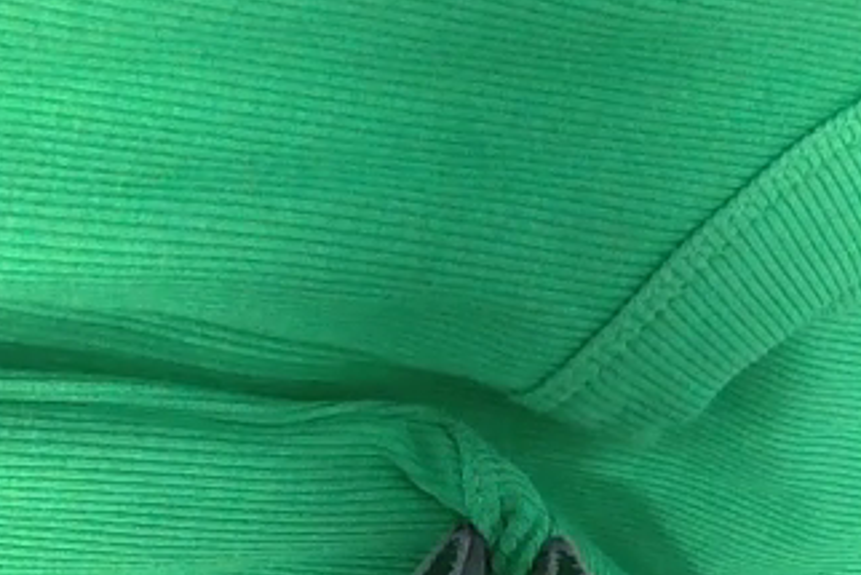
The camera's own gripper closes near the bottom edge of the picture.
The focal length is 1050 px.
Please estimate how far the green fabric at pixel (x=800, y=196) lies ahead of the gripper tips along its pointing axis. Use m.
0.044 metres

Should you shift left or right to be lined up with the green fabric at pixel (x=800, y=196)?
Right

